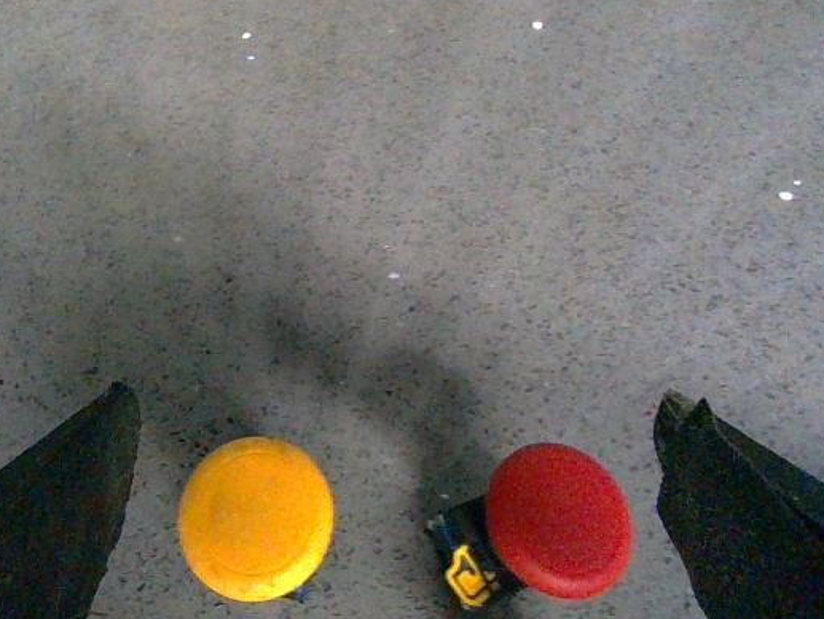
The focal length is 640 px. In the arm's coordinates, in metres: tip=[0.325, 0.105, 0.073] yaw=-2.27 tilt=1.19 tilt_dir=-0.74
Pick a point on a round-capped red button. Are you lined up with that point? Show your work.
Round-capped red button: pixel (558, 519)
Going straight down, the gripper lands at: (336, 524)
Error right in the image ≈ 0.056 m
Error up in the image ≈ 0.003 m
Image right, in the arm's axes = (cos(yaw), sin(yaw)) = (cos(-2.27), sin(-2.27)) = (-0.644, -0.765)
Image up, in the arm's axes = (-sin(yaw), cos(yaw)) = (0.765, -0.644)
Move = error right × image right + error up × image up = 0.056 × (-0.644, -0.765) + 0.003 × (0.765, -0.644) = (-0.034, -0.045) m
Target = tip + move = (0.325, 0.105) + (-0.034, -0.045) = (0.291, 0.060) m
Distance to move = √((-0.034)² + (-0.045)²) = 0.056 m
Lined up (within 0.02 m)? 0.056 ≥ 0.02, so no
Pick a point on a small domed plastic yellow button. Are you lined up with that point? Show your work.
Small domed plastic yellow button: pixel (257, 519)
Going straight down, the gripper lands at: (336, 524)
Error right in the image ≈ -0.019 m
Error up in the image ≈ -0.001 m
Image right, in the arm's axes = (cos(yaw), sin(yaw)) = (cos(-2.27), sin(-2.27)) = (-0.644, -0.765)
Image up, in the arm's axes = (-sin(yaw), cos(yaw)) = (0.765, -0.644)
Move = error right × image right + error up × image up = -0.019 × (-0.644, -0.765) + (-0.001) × (0.765, -0.644) = (0.011, 0.015) m
Target = tip + move = (0.325, 0.105) + (0.011, 0.015) = (0.336, 0.120) m
Distance to move = √(0.011² + 0.015²) = 0.019 m
Lined up (within 0.02 m)? 0.019 < 0.02, so yes
